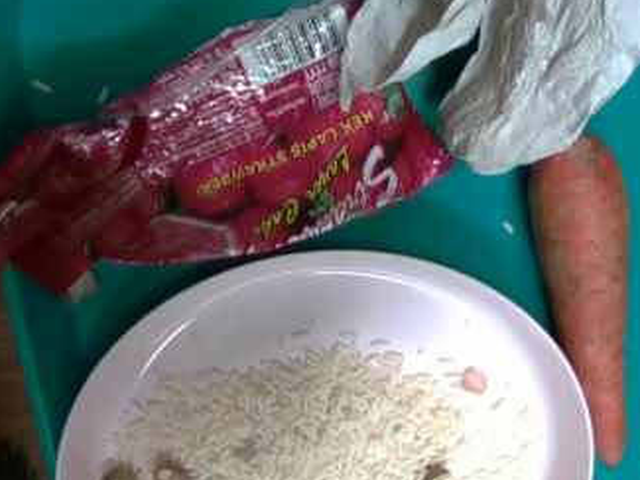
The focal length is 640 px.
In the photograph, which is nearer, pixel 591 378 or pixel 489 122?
pixel 489 122

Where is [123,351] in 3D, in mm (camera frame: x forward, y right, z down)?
(200, -61, 35)

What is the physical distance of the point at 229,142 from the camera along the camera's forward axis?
181mm

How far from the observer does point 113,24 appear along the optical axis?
0.187 m

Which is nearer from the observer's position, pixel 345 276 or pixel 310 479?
pixel 345 276

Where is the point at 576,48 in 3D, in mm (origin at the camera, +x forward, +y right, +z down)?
(144, 59, -44)

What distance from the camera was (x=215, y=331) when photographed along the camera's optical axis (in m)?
0.213

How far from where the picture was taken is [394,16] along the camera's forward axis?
16.8 centimetres

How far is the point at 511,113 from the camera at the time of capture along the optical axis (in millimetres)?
162

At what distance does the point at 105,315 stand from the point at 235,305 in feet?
0.148

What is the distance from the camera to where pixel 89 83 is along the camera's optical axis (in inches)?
7.55

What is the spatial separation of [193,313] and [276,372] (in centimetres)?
3.9

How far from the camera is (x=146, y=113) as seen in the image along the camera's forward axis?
0.573ft

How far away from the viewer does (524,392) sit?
22.5 cm

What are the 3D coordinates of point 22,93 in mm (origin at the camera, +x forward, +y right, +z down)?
(190, -87, -43)

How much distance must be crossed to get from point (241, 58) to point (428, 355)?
117 millimetres

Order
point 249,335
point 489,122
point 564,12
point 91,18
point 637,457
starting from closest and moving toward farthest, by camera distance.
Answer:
point 564,12, point 489,122, point 91,18, point 249,335, point 637,457

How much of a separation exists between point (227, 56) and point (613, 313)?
144mm

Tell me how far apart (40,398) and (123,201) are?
76 millimetres

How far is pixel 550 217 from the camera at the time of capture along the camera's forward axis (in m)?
0.195

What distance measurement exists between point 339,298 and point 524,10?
105mm

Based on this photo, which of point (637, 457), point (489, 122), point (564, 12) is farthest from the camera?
point (637, 457)

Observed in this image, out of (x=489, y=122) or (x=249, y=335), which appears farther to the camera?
(x=249, y=335)
